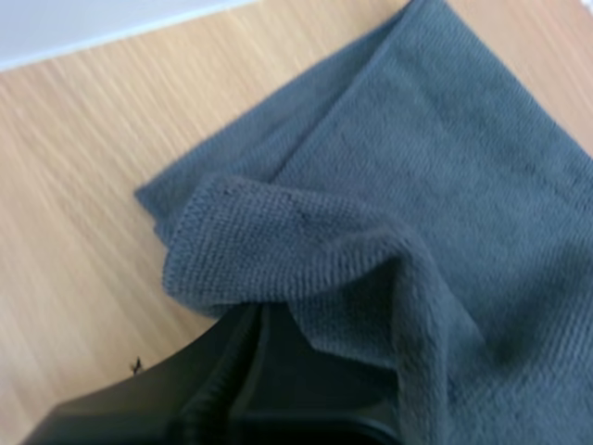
Relative to the camera, the table at (x=83, y=185) sits at a depth of 13.0 cm.
A straight line from the table at (x=83, y=185) to the towel at (x=446, y=166) would be 15.6 cm long.
Looking through the camera, the towel at (x=446, y=166) is about 17.4 cm away.
Comparing the surface at (x=205, y=273) and the surface at (x=323, y=155), the more distant object is the surface at (x=323, y=155).
